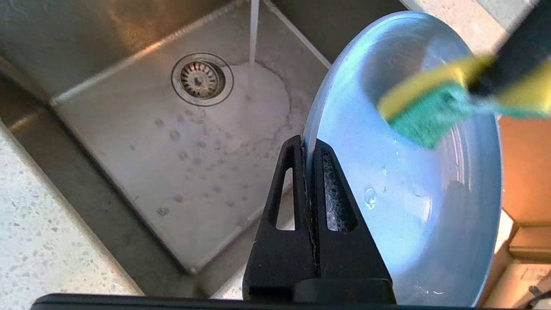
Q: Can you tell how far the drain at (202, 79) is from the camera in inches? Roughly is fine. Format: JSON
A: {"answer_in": 23}
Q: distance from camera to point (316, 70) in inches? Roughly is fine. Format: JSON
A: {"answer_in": 25}
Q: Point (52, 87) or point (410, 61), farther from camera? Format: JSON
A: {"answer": "point (52, 87)"}
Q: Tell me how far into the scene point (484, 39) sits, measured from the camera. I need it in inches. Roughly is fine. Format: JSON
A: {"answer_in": 17}
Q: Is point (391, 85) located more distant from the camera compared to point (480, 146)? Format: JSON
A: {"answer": false}
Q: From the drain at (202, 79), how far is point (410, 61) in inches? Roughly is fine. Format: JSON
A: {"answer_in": 19}
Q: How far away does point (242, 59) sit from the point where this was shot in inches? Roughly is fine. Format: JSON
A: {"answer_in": 24}
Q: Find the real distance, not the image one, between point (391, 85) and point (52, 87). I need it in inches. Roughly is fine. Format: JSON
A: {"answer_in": 21}
